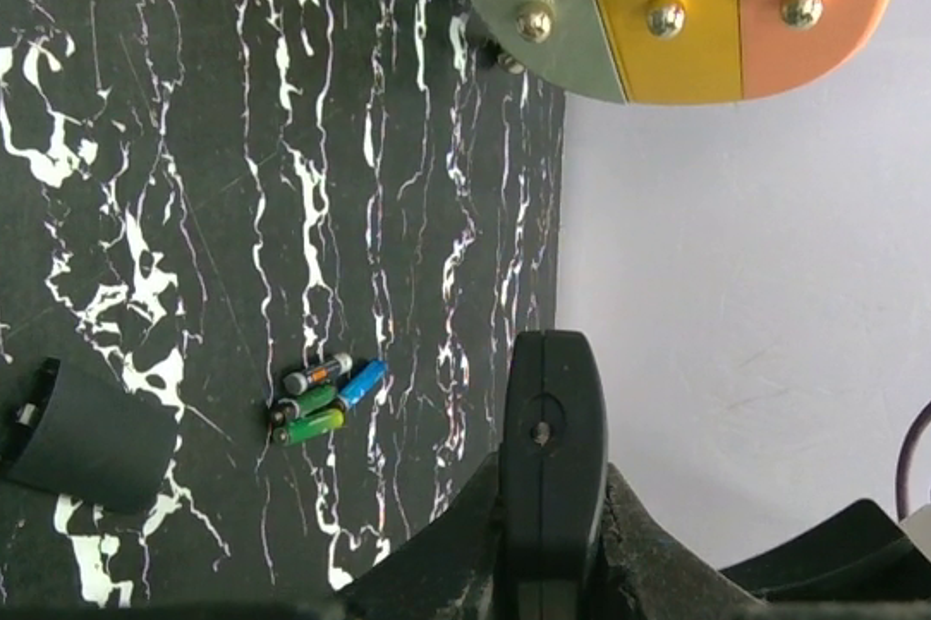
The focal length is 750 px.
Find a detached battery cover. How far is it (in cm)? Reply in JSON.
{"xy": [90, 447], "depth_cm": 24.0}
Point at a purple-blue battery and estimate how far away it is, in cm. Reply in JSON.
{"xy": [363, 382], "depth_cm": 39.1}
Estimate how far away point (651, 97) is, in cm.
51.0
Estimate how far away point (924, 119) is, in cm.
66.9
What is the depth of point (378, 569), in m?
0.089
